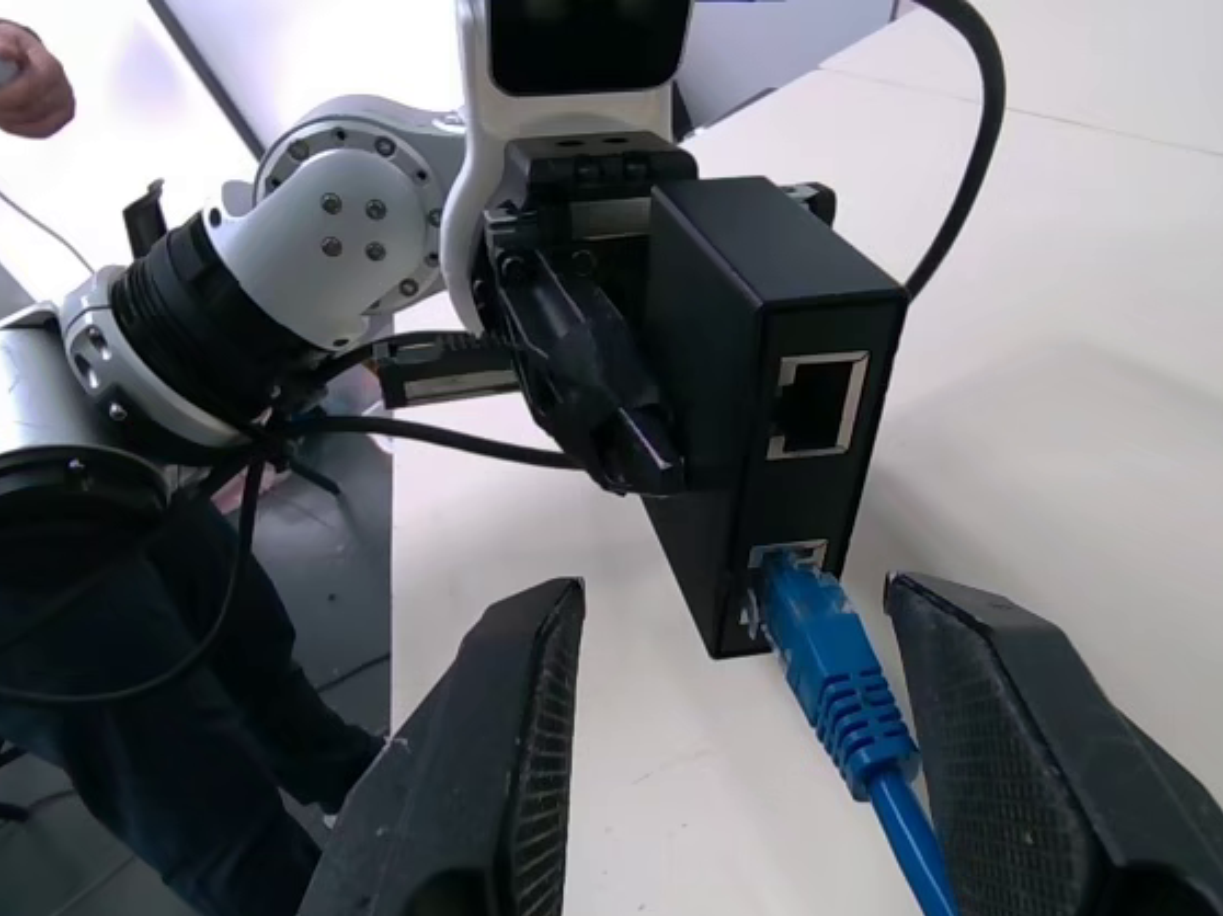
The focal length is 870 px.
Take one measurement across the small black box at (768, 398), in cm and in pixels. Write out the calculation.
Physical span ≈ 7.4 cm
Edge pixels: (750, 652), (783, 191)
Span in the image = √((783 - 750)² + (652 - 191)²) = 462 px
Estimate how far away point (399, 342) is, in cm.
20.6
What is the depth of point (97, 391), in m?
0.26
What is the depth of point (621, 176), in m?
0.17
